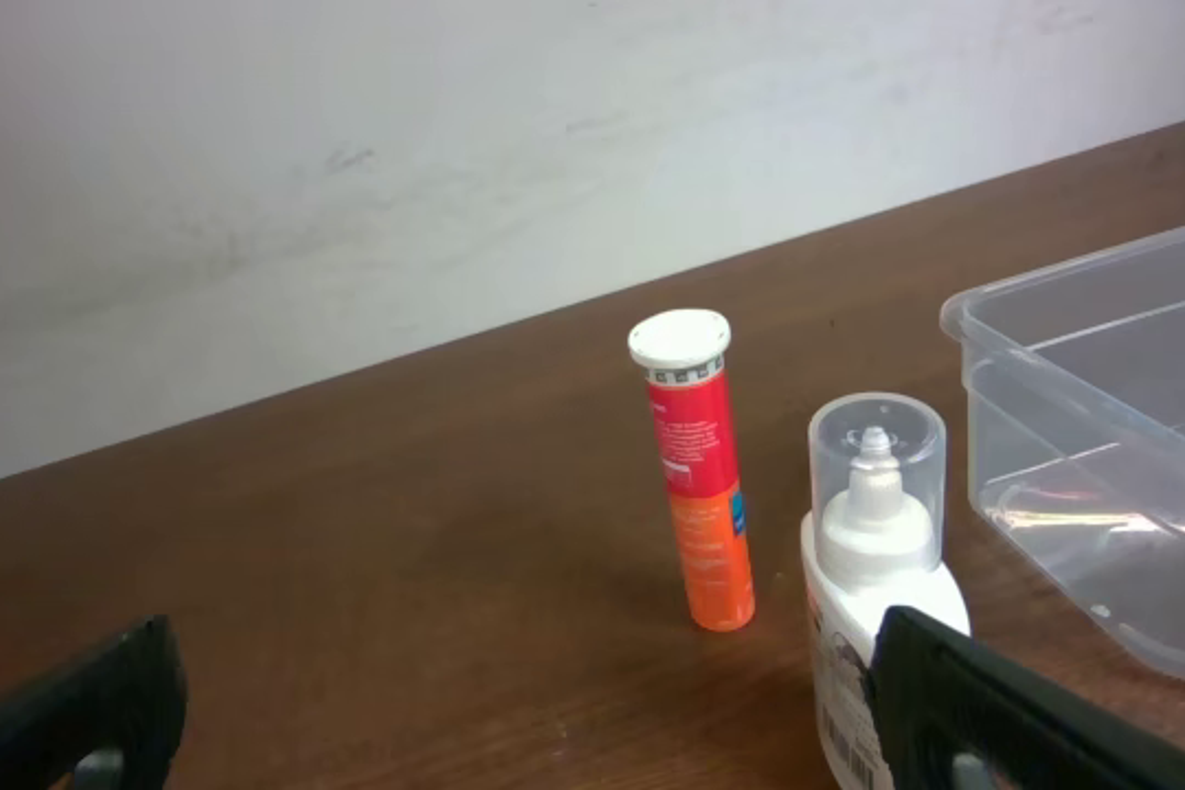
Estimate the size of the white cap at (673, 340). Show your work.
Physical span ≈ 3.4 cm
Edges: (628, 340), (729, 340)
Apparent span = 729 - 628 = 101 px
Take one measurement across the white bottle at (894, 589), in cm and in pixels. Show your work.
Physical span ≈ 3.7 cm
Edges: (808, 597), (954, 584)
Apparent span = sqrt((954 - 808)^2 + (597 - 584)^2) = 147 px
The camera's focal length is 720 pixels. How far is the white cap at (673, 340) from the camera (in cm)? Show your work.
Depth = focal length * physical span / apparent span = 720 * 3.4 / 101 = 24.2 cm
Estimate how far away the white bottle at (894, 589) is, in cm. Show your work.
Depth = focal length * physical span / apparent span = 720 * 3.7 / 147 = 18.1 cm
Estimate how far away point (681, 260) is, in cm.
63.5
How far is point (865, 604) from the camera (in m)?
0.184
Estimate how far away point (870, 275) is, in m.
0.545
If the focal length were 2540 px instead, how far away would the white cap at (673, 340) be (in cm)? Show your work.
Depth = focal length * physical span / apparent span = 2540 * 3.4 / 101 = 85.5 cm
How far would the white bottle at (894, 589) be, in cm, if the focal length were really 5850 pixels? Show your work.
Depth = focal length * physical span / apparent span = 5850 * 3.7 / 147 = 147.2 cm
